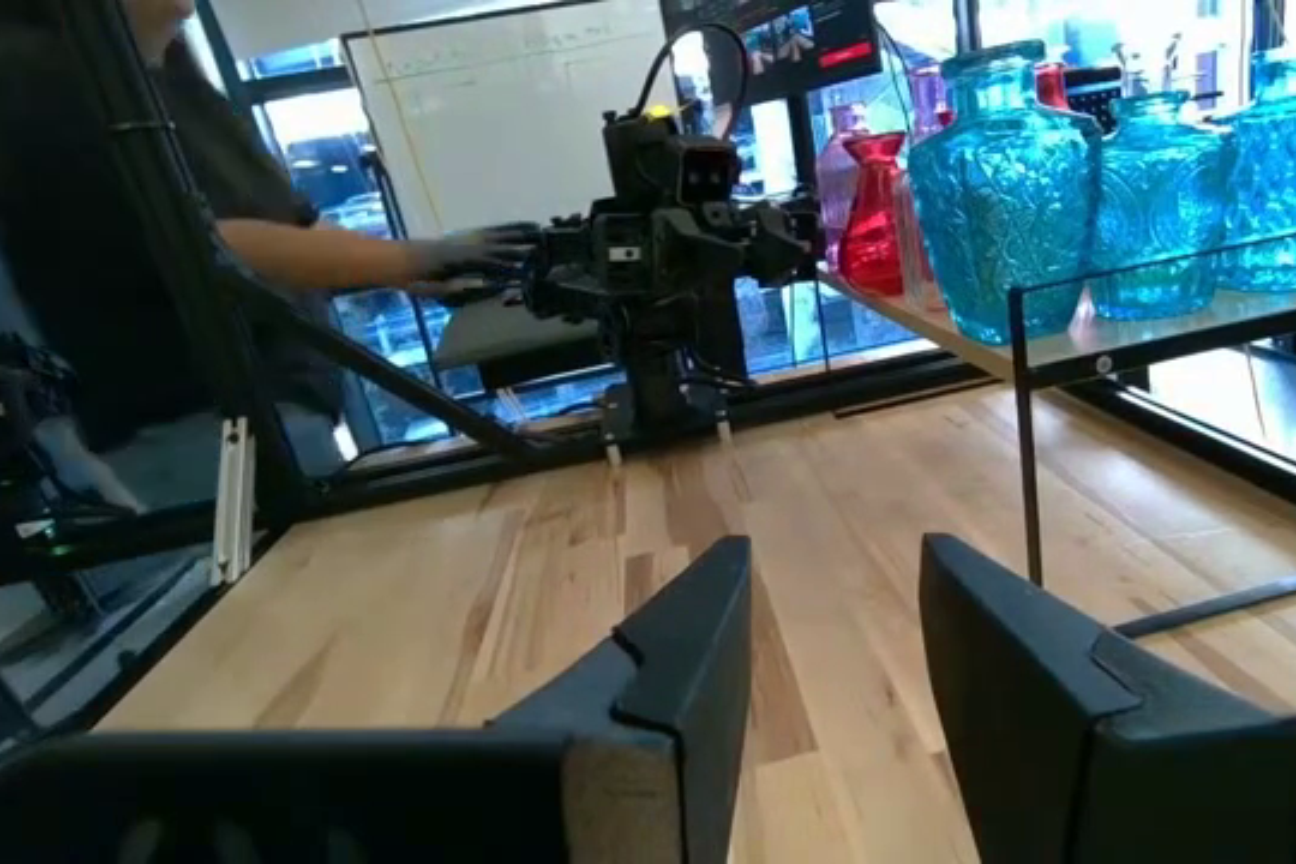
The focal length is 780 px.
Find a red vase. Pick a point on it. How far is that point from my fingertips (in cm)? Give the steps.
Where the fingertips would meet: at (841, 566), depth ~ 10.9 cm
Red vase: at (872, 250), depth ~ 52.5 cm
Ahead = object depth - fingertip depth = 52.5 - 10.9 = 41.6 cm
Right of the fingertips ~ 6.1 cm
Down from the fingertips ~ -14.1 cm
Straight-line distance = sqrt(ahead**2 + right**2 + down**2) = sqrt(41.6**2 + 6.1**2 + (-14.1)**2) = 44.3 cm
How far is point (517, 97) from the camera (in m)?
3.022
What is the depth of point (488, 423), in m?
0.725
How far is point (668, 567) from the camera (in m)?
0.527
